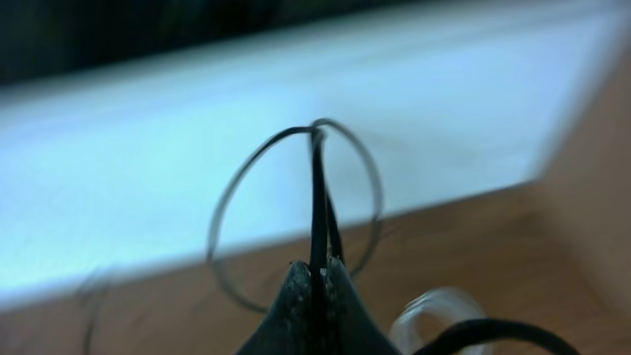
<question>The surface at (501,98) is how far from the surface at (401,338)?</question>
<answer>They're about 38 cm apart.</answer>
<question>Which one is more distant from the lens: the surface at (215,322) or the surface at (501,98)?</question>
<answer>The surface at (215,322), I'd say.</answer>
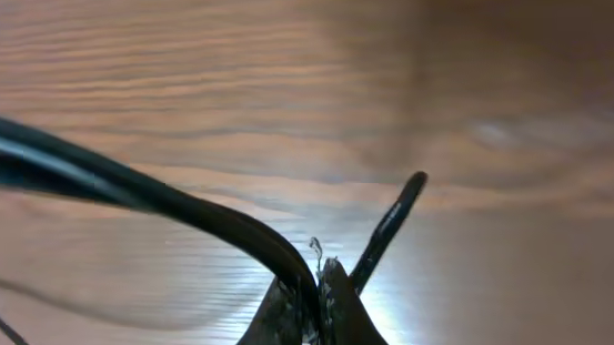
<question>The surface at (98,134) is how far from the surface at (81,68)?</question>
<answer>They're about 5 cm apart.</answer>
<question>Which one is more distant from the lens: the surface at (98,134) or the surface at (434,214)?</question>
<answer>The surface at (98,134), I'd say.</answer>
